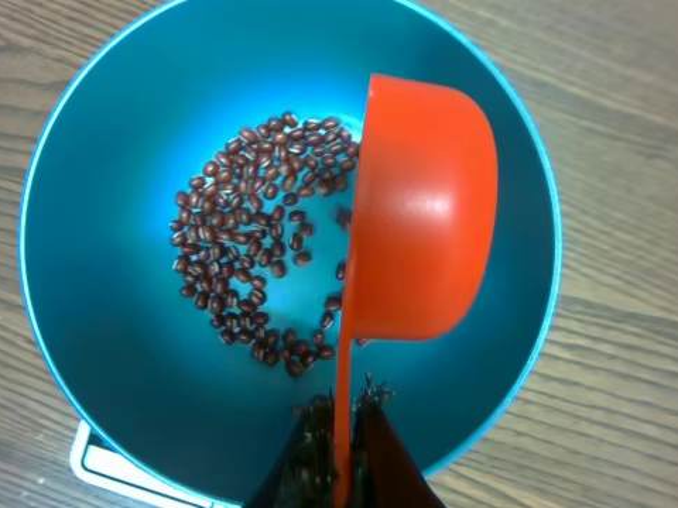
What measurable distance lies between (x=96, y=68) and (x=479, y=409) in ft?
0.52

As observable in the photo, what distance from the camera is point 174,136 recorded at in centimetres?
18.3

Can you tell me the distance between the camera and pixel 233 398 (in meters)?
0.18

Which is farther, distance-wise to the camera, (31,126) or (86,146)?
(31,126)

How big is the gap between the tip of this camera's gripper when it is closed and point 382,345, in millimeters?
104

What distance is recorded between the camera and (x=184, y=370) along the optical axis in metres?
0.18

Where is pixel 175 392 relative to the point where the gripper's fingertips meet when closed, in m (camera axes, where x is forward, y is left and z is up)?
(0.076, 0.063, -0.017)

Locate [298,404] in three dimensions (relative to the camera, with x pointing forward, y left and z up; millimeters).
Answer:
(189, 16, -62)

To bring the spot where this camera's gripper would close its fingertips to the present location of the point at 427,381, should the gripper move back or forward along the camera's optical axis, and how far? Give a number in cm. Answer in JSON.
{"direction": "forward", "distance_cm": 8.1}

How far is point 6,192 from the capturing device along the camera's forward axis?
0.24 m

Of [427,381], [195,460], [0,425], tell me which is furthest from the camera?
[0,425]

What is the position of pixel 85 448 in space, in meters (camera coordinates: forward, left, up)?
(0.224, 0.122, -0.094)

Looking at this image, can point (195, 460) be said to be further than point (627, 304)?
No

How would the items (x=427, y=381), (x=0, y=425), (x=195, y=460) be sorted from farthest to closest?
1. (x=0, y=425)
2. (x=427, y=381)
3. (x=195, y=460)

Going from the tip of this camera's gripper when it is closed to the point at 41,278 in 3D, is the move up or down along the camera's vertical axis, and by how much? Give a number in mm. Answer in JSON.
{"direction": "up", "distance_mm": 27}

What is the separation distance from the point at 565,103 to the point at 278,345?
200 mm

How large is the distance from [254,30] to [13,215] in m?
0.17

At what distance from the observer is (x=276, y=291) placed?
0.20m

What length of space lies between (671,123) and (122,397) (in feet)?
0.98

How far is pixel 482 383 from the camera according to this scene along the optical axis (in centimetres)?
15.3

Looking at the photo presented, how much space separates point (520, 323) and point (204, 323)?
12.6 centimetres

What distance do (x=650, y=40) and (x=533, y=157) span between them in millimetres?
180

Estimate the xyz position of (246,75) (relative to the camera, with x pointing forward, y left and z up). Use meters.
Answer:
(0.174, 0.035, 0.068)

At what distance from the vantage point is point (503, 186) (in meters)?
0.16

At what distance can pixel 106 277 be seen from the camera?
169 millimetres

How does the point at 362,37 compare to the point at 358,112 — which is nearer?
the point at 362,37

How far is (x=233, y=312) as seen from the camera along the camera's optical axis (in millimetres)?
200
